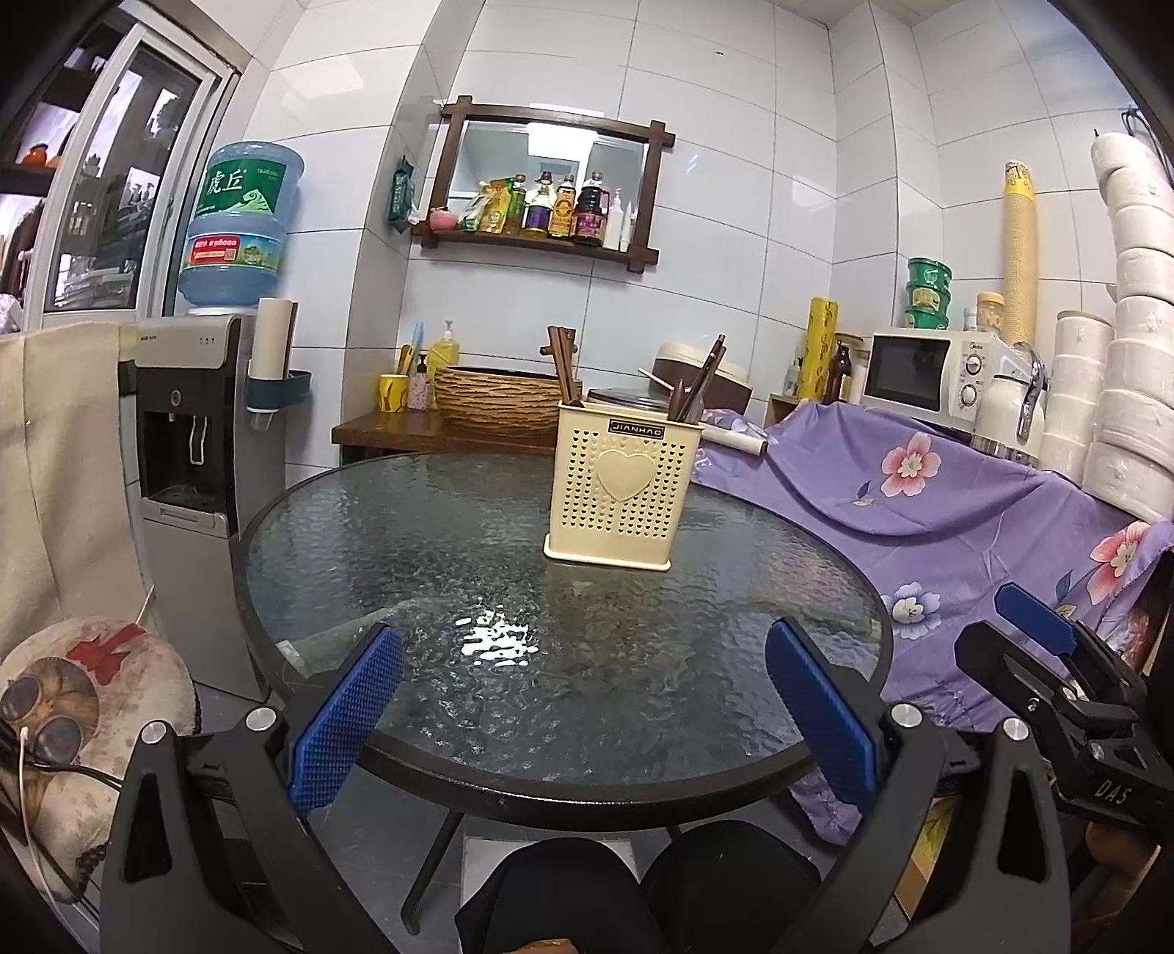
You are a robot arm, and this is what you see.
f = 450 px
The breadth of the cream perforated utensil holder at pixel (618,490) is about five inches.
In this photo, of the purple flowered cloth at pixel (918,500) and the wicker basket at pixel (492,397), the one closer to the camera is the purple flowered cloth.
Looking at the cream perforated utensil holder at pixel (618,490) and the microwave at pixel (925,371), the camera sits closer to the cream perforated utensil holder.
